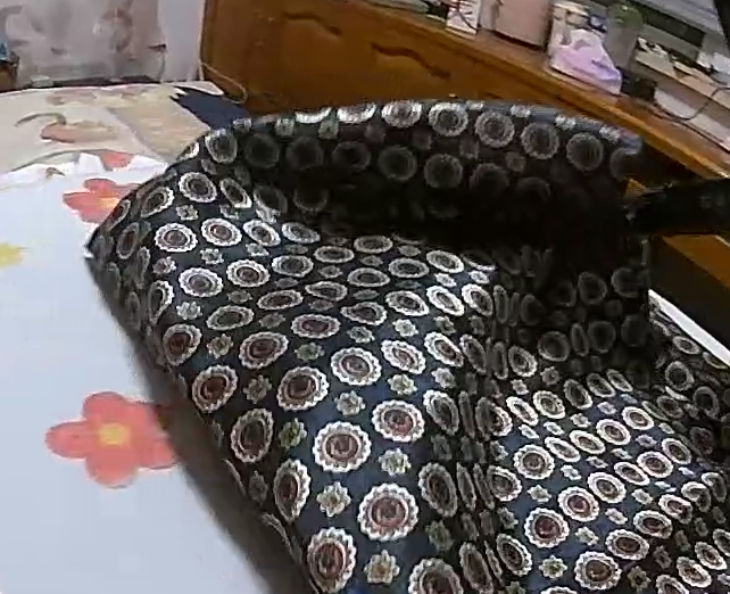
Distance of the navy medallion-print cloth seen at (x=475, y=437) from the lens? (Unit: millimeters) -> I'd say 220 millimeters.
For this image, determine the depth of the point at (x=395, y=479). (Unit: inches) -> 7 inches from the camera.
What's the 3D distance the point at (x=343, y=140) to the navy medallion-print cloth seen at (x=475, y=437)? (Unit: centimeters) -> The distance is about 13 centimeters.
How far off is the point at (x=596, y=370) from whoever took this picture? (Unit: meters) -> 0.31 meters or so.
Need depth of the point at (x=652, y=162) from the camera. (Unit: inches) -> I'd say 50 inches.
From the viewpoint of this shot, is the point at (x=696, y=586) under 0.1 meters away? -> no
